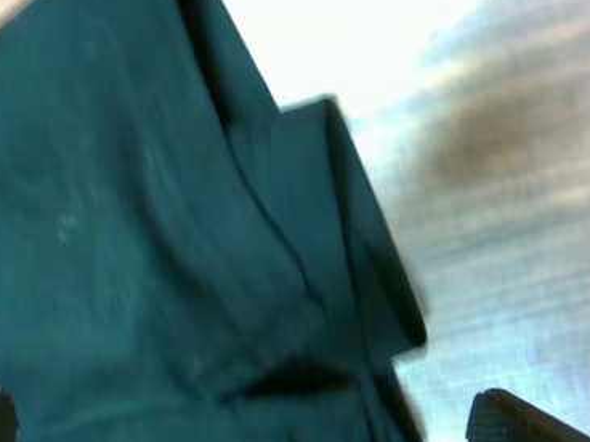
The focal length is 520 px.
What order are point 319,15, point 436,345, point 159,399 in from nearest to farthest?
point 319,15 → point 436,345 → point 159,399

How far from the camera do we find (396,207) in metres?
0.154

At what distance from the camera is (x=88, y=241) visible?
0.569 ft

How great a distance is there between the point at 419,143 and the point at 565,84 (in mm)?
37

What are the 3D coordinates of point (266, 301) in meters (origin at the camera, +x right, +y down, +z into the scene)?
(-0.009, 0.026, 0.168)

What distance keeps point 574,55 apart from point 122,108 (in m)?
0.125

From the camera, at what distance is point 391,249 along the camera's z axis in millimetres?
157

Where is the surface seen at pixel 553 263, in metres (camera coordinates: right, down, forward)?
(0.071, 0.012, 0.151)

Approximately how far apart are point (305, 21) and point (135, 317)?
4.41 inches

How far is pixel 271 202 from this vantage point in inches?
6.24

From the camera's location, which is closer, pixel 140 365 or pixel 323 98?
pixel 323 98

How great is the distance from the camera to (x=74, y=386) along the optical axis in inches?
7.46

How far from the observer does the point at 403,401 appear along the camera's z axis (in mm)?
171

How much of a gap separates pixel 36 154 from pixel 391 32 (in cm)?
11.9

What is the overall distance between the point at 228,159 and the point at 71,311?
0.274 feet

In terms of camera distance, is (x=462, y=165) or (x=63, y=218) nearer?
(x=462, y=165)

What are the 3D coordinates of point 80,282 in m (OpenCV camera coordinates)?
(-0.076, 0.022, 0.178)

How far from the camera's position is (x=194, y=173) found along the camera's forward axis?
16.0cm

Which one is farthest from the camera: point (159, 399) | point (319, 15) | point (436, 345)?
point (159, 399)

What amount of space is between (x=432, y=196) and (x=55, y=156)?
0.394 ft

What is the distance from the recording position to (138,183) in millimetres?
164

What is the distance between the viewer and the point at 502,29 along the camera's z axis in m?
0.136
